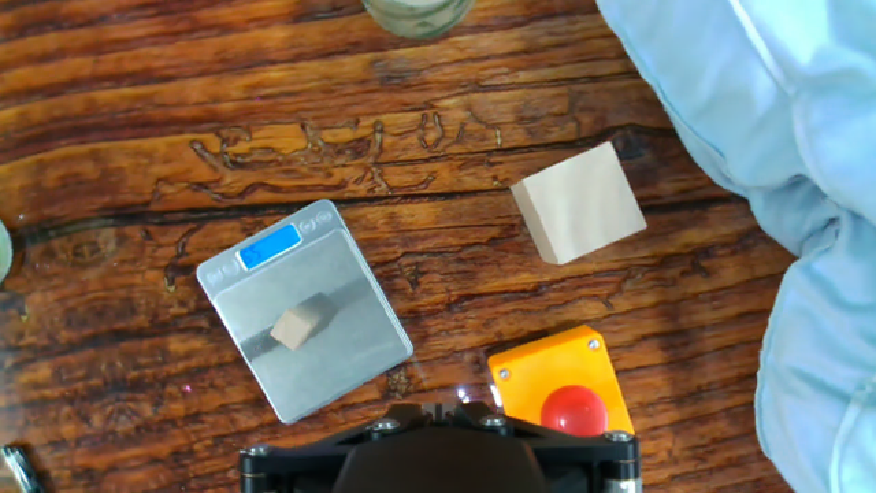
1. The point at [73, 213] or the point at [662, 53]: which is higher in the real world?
The point at [662, 53].
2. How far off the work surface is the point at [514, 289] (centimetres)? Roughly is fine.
0 cm.
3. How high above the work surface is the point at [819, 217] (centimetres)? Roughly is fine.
7 cm.
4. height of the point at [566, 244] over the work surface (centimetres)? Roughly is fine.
6 cm.
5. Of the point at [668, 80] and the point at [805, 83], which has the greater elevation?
The point at [805, 83].
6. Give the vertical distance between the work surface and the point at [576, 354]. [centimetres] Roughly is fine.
6 cm.
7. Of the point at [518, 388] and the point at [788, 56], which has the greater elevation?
The point at [788, 56].
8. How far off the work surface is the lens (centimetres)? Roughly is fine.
42 cm.
